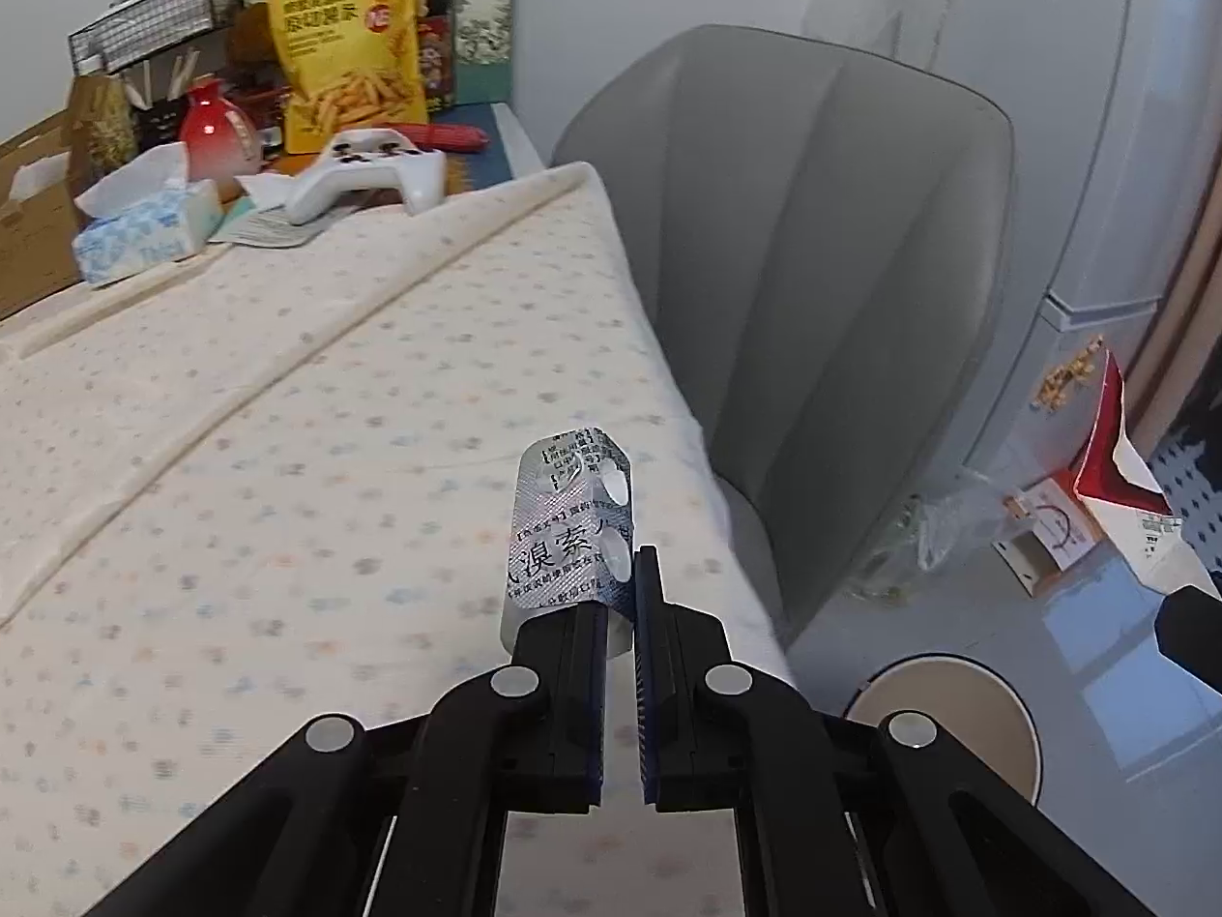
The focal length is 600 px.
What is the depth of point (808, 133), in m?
0.494
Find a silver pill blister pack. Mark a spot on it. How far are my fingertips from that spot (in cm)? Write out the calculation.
Where the fingertips would meet: at (612, 572), depth: about 13.1 cm
Silver pill blister pack: at (569, 523), depth: about 11.3 cm
Forward = object depth - fingertip depth = 11.3 - 13.1 = -1.8 cm
Right of the fingertips: about -0.8 cm
Down from the fingertips: about -1.4 cm
Total distance = sqrt(forward^2 + right^2 + down^2) = sqrt((-1.8)^2 + (-0.8)^2 + (-1.4)^2) = 2.4 cm
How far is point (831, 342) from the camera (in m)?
0.502
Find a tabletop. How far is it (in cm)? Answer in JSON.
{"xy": [226, 427], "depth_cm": 28.0}
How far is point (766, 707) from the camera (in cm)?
7.1
